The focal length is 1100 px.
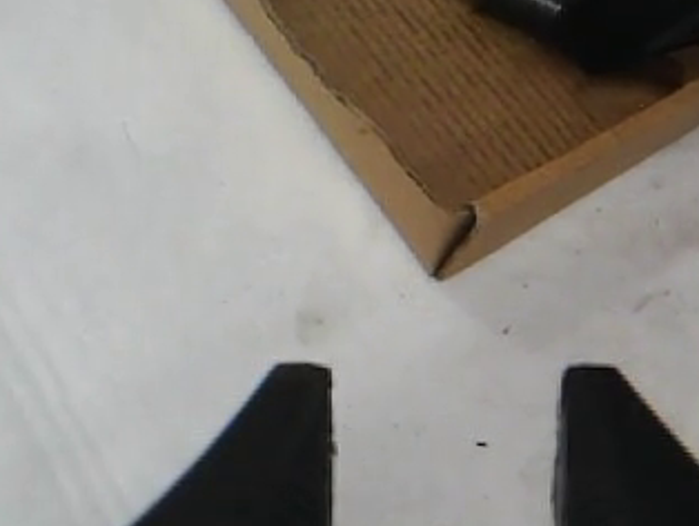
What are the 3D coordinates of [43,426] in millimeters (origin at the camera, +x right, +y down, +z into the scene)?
(-70, 37, 266)

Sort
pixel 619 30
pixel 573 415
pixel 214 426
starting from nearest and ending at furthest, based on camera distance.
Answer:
pixel 573 415, pixel 214 426, pixel 619 30

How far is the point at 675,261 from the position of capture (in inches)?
12.04

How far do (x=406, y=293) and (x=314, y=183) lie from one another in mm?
40

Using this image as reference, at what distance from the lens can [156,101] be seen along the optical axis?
0.306 m

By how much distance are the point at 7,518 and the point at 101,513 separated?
0.020 meters

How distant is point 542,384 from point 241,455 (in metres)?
0.198

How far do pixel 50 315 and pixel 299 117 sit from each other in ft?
0.280

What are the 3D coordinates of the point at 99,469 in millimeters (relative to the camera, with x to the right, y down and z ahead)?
(-56, 46, 263)

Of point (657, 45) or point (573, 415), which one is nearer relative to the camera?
point (573, 415)

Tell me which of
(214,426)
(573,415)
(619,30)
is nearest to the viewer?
(573,415)

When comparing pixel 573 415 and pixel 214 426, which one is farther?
pixel 214 426

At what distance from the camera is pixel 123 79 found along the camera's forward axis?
308mm

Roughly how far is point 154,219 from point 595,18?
13.5cm

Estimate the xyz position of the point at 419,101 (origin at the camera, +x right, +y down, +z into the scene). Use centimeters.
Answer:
(2.0, -4.7, 31.7)

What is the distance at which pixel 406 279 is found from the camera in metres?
0.293

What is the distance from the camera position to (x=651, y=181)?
316mm

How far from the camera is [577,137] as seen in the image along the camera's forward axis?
1.045 feet

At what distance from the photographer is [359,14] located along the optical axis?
328 mm

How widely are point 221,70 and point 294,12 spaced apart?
30mm

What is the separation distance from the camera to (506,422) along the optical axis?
0.280 meters

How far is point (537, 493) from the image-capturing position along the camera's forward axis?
273mm

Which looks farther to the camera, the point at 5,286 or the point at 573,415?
the point at 5,286
